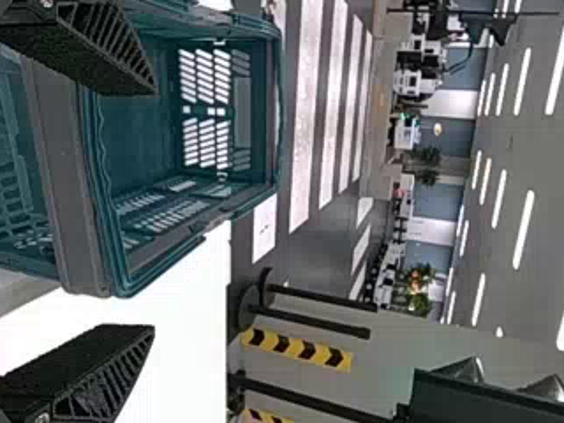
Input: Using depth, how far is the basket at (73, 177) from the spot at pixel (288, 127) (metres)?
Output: That's roughly 2.881 m.
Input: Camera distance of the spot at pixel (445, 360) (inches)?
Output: 99.3 in, roughly.
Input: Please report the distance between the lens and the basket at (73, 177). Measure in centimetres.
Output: Roughly 23.8 cm.
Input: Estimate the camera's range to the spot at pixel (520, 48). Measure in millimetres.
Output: Depth: 7822 mm.
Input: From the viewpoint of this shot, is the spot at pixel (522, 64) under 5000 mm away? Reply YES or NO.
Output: NO
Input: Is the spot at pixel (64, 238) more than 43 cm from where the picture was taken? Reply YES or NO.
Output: NO
